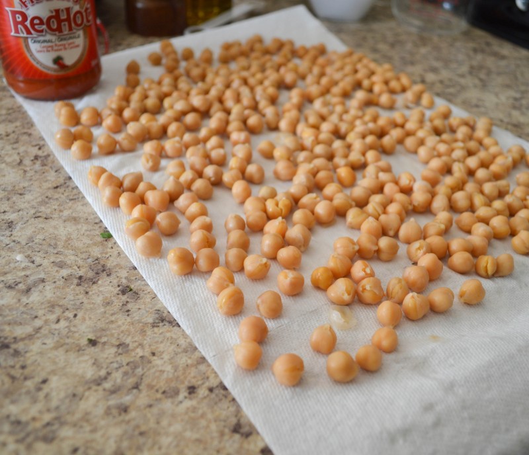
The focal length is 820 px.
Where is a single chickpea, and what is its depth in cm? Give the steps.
Pixel: (342, 366)
Opposite edges: (328, 356), (354, 377)
Apparent span = √((354 - 328)² + (377 - 356)²) = 33 px
Real span ≈ 1.2 cm
Distance = focal length × real span / apparent span = 820 × 1.2 / 33 = 29.8 cm
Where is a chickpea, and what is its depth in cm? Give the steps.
Pixel: (288, 369)
Opposite edges: (285, 385), (291, 354)
Apparent span = √((291 - 285)² + (385 - 354)²) = 32 px
Real span ≈ 1.1 cm
Distance = focal length × real span / apparent span = 820 × 1.1 / 32 = 28.2 cm
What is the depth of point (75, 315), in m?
0.31
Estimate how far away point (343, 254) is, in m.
0.35
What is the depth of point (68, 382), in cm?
28.3
